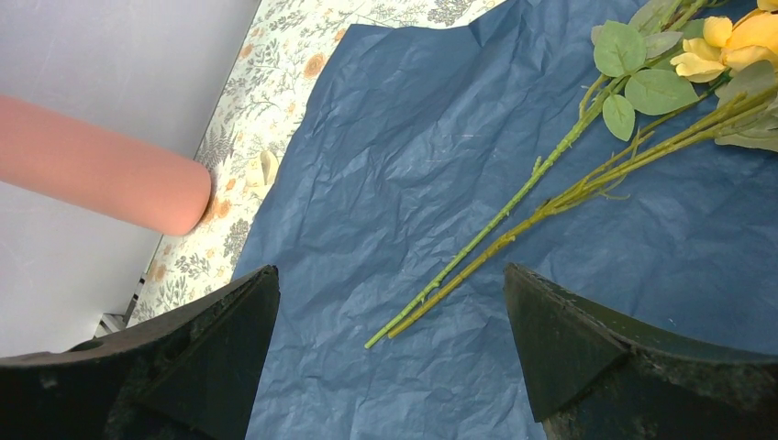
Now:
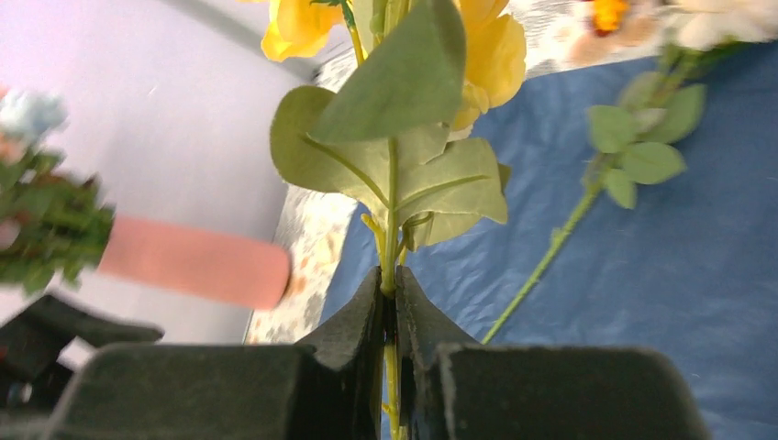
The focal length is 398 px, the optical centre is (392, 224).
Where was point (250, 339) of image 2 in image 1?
[156, 267]
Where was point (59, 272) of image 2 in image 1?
out of view
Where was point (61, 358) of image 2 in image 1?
out of view
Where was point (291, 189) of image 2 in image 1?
[222, 102]
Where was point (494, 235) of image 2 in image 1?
[461, 163]
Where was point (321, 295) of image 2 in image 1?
[247, 222]
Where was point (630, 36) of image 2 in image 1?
out of view
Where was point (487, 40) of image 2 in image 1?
out of view
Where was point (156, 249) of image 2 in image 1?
[33, 137]
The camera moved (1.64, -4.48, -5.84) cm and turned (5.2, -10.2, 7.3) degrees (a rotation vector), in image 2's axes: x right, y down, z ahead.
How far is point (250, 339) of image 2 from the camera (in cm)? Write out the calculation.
In image 1: (156, 267)
Lens distortion: small
Corrected for the turn = (156, 267) rotated by (-5.2, 10.2, -7.3) degrees = (249, 323)
Disparity in y = 323 - 339 = -16 px
Pixels from centre = 323 - 224 = 99 px
Depth = (focal length * move down - pixels from centre * move ahead) / disparity = (398 * (-4.48) - 99 * (-5.84)) / (-16) = (-1783.04 - (-578.16)) / (-16) = -1204.88 / (-16) = 75.3 cm
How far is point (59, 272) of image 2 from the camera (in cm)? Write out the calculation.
In image 1: out of view, so can't triangulate
Depth by eye ≈ 52.3 cm
